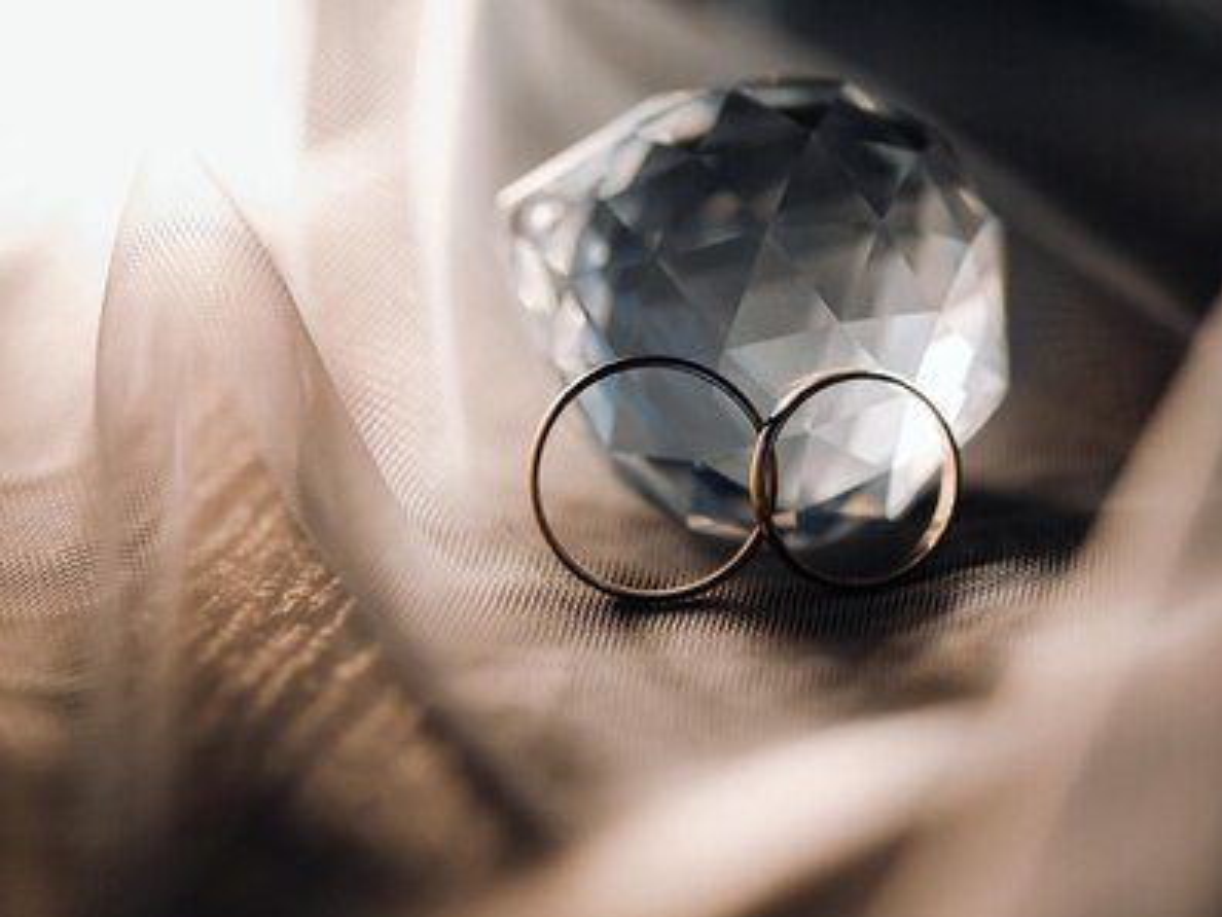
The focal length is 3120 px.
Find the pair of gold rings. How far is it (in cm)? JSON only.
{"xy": [757, 483], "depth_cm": 27.8}
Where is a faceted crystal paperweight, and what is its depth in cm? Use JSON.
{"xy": [763, 291], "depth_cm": 27.9}
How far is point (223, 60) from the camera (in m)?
0.309
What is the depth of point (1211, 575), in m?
0.283
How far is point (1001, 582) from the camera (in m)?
0.290
